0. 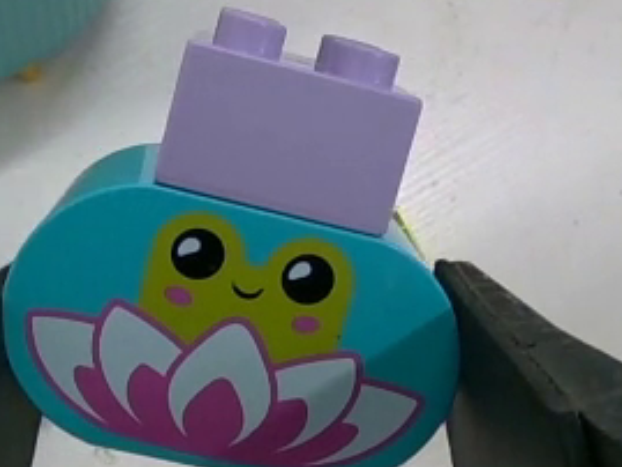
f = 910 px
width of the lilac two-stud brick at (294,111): 2.1 centimetres
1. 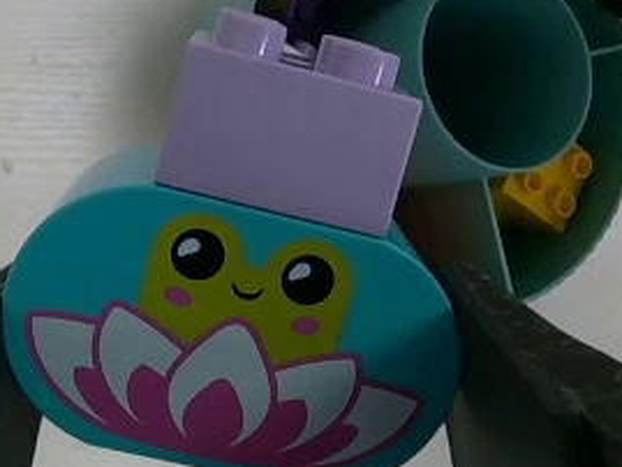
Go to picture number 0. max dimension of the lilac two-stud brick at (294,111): 3.1 centimetres
